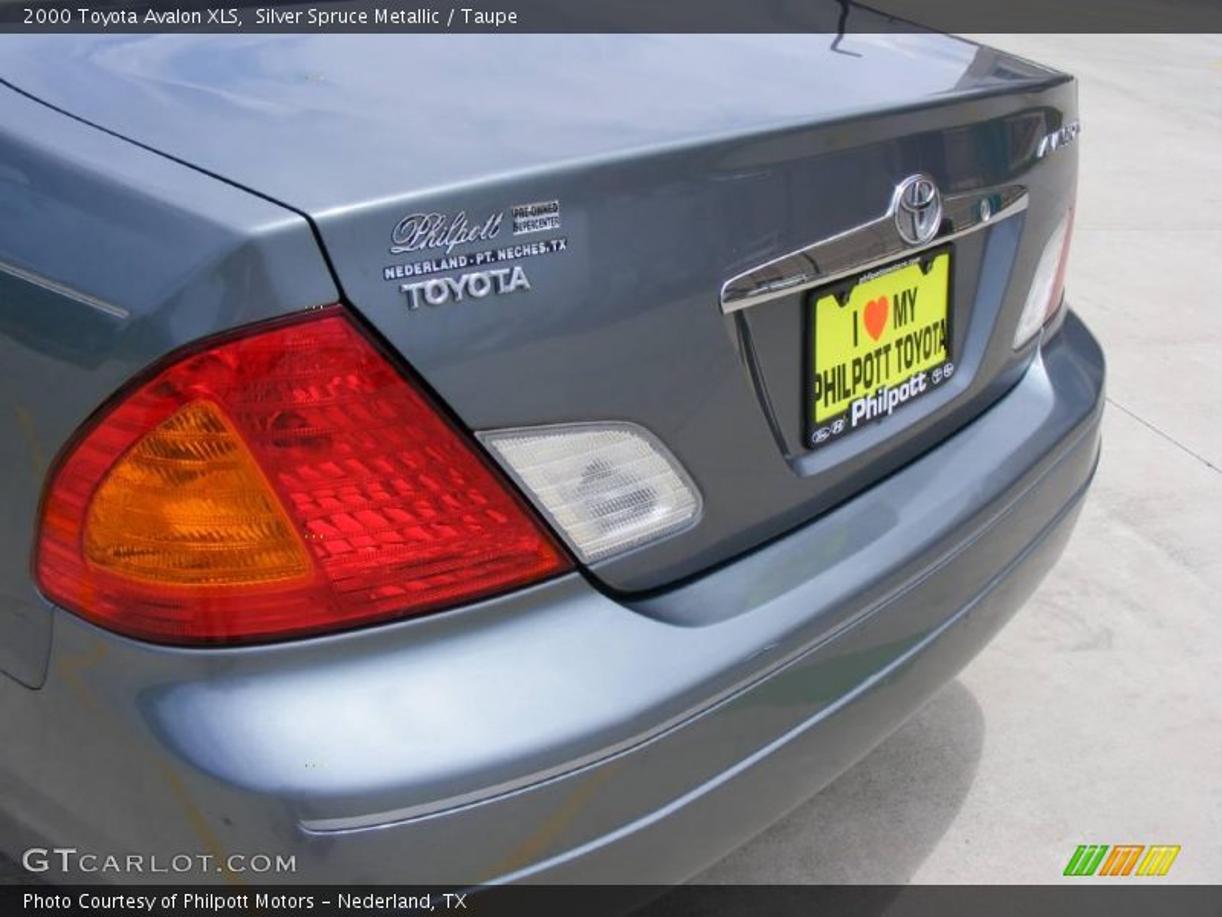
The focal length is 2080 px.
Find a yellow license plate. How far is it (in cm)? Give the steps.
Position in the image: (877, 346)
Edges: (808, 440), (946, 251)
Size in pixels = √((946 − 808)² + (440 − 251)²) = 234 px
True size ≈ 27.2 cm
Depth = focal length × true size / size in pixels = 2080 × 27.2 / 234 = 241.8 cm
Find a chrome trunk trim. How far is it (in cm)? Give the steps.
Position in the image: (865, 246)
Edges: (721, 298), (1024, 194)
Size in pixels = √((1024 − 721)² + (298 − 194)²) = 320 px
True size ≈ 35.2 cm
Depth = focal length × true size / size in pixels = 2080 × 35.2 / 320 = 228.8 cm
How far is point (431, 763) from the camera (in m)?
1.983
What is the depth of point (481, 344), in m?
2.002
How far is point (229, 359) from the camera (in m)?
1.939
